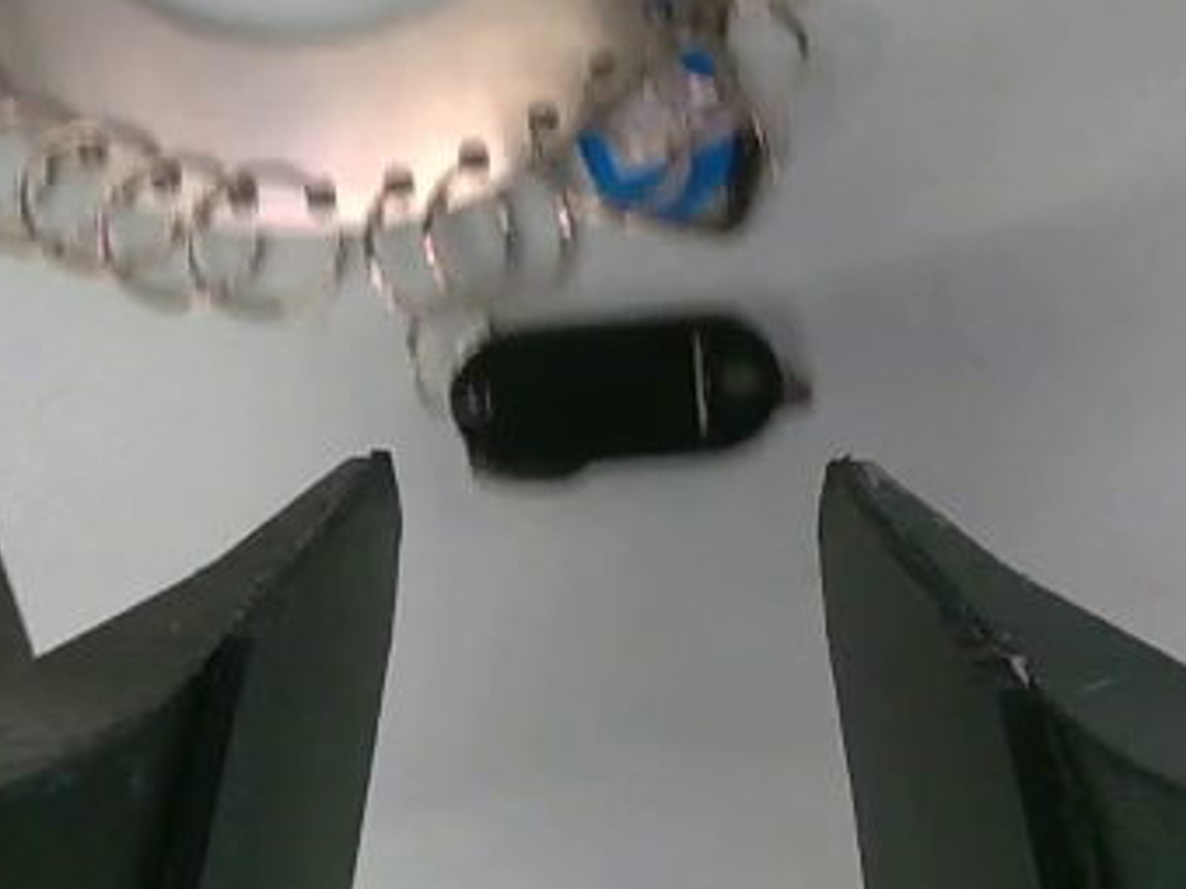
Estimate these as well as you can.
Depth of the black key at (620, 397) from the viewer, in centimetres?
20.2 centimetres.
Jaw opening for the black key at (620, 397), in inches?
Best guess: 0.8 inches.
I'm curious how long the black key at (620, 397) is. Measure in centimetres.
It's 5.1 centimetres long.
